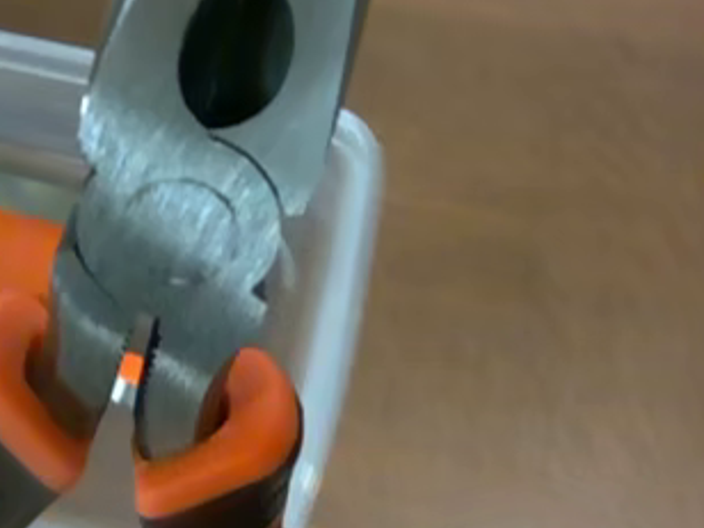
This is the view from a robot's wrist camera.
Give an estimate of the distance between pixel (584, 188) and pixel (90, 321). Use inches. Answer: 12.1 in
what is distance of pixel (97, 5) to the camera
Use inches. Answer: 13.7 in
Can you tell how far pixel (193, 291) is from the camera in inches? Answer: 2.9 in
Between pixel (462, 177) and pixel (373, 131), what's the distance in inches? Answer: 1.8 in
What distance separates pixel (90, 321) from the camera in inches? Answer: 2.9 in
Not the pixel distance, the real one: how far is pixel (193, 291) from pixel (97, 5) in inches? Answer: 12.6 in
